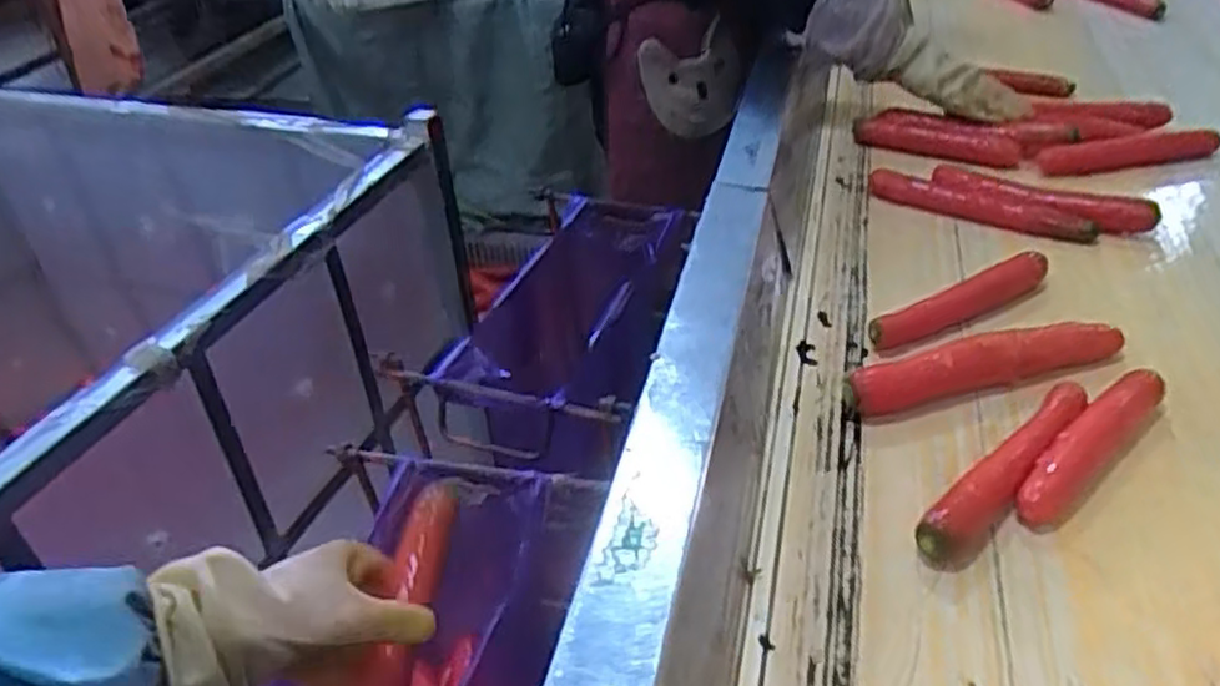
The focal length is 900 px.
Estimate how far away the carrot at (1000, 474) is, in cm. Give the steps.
Edge pixels: (1086, 394), (924, 557)
Real size ~ 17.0 cm
Size in pixels = sqrt((1086 - 924)**2 + (557 - 394)**2) = 230 px
Depth = focal length * real size / size in pixels = 900 * 17.0 / 230 = 66.5 cm
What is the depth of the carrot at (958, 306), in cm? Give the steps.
Edge pixels: (870, 342), (1048, 261)
Real size ~ 18.8 cm
Size in pixels = sqrt((1048 - 870)**2 + (342 - 261)**2) = 196 px
Depth = focal length * real size / size in pixels = 900 * 18.8 / 196 = 86.3 cm
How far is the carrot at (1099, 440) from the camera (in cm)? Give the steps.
Edge pixels: (1155, 372), (1022, 523)
Real size ~ 15.2 cm
Size in pixels = sqrt((1155 - 1022)**2 + (523 - 372)**2) = 201 px
Depth = focal length * real size / size in pixels = 900 * 15.2 / 201 = 68.1 cm
